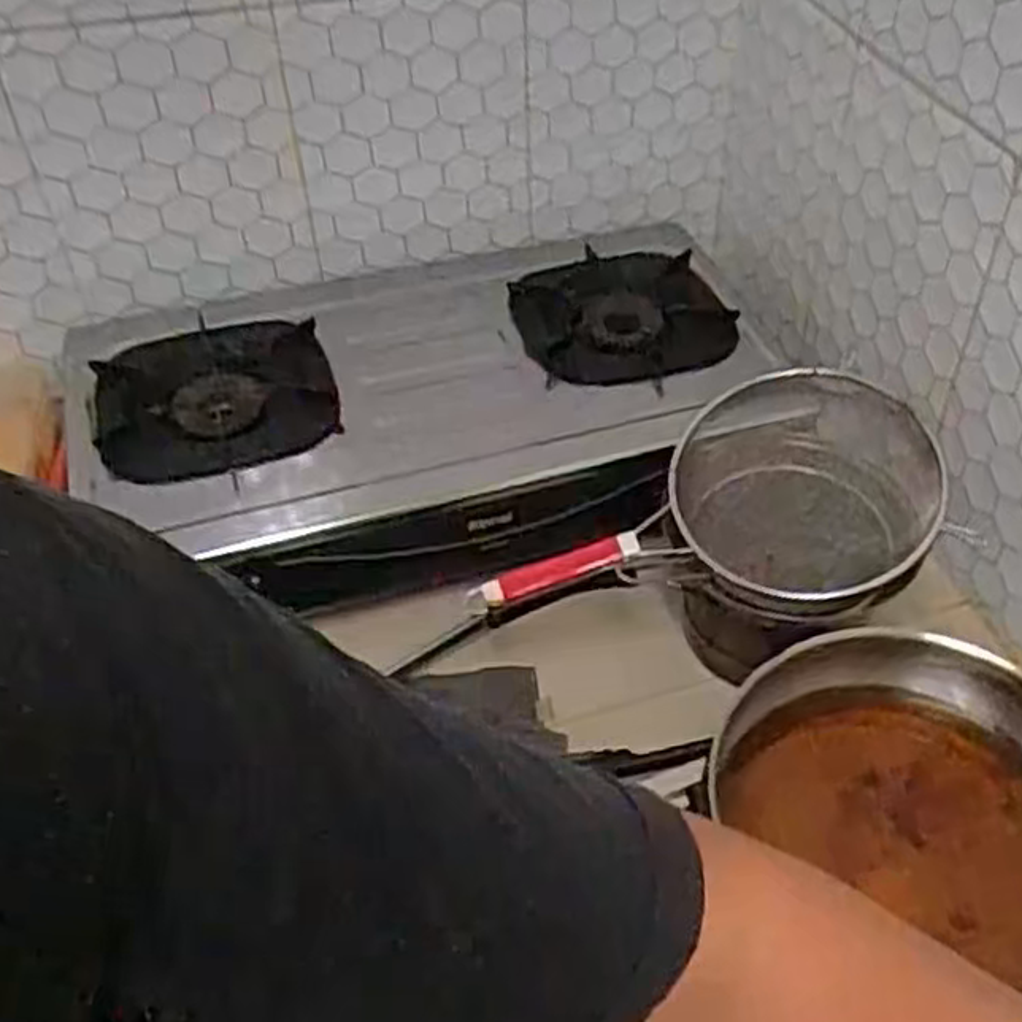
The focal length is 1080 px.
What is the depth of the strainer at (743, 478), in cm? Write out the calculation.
Opposite edges: (475, 589), (879, 595)
Real size: about 34.3 cm
Size in the image = sqrt((879 - 475)^2 + (595 - 589)^2) = 404 px
Distance from the camera = focal length * real size / size in the image = 1080 * 34.3 / 404 = 91.7 cm
